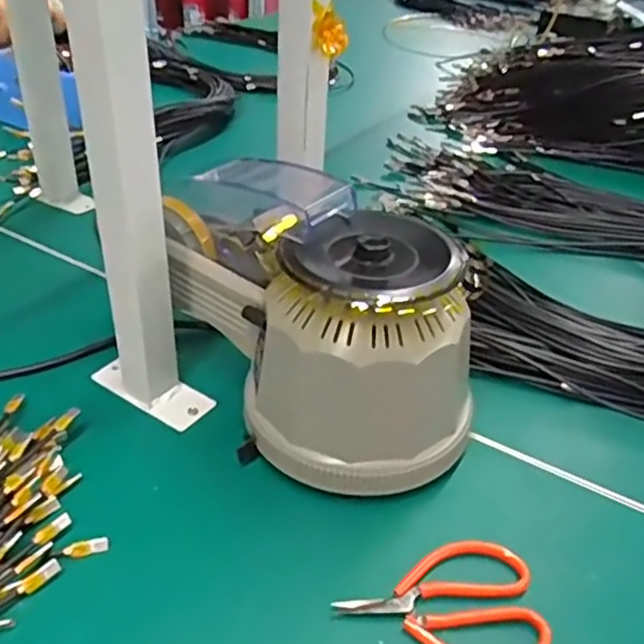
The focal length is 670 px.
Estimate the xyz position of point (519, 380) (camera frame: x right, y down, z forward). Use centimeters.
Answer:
(15.9, 4.7, 54.2)

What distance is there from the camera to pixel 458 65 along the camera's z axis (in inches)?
53.70

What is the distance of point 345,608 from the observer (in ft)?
1.235

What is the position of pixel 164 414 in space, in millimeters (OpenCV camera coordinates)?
(-118, 69, 502)

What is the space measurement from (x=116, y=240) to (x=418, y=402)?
0.730 ft

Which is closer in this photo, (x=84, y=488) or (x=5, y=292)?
(x=84, y=488)

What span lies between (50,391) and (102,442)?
0.073m

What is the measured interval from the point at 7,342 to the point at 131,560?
1.175 feet

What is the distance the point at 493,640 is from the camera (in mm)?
370

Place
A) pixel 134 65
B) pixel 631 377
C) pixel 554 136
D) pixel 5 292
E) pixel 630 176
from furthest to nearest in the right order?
pixel 554 136 → pixel 630 176 → pixel 5 292 → pixel 631 377 → pixel 134 65

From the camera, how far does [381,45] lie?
156.9cm

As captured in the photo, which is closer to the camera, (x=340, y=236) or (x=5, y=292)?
(x=340, y=236)

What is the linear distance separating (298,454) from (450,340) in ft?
0.402

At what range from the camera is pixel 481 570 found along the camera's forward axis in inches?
15.75

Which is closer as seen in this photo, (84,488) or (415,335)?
(415,335)

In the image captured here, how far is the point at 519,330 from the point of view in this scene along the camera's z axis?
57.8 centimetres

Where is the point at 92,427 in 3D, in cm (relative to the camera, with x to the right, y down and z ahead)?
(-16.6, 7.6, 48.6)

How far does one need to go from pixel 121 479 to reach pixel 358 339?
7.48 inches

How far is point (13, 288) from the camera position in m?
0.685

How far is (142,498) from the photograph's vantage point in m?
0.437

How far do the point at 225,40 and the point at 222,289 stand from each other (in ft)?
3.746

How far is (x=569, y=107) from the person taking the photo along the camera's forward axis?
1043 millimetres

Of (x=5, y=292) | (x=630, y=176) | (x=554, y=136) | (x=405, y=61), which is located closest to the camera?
(x=5, y=292)
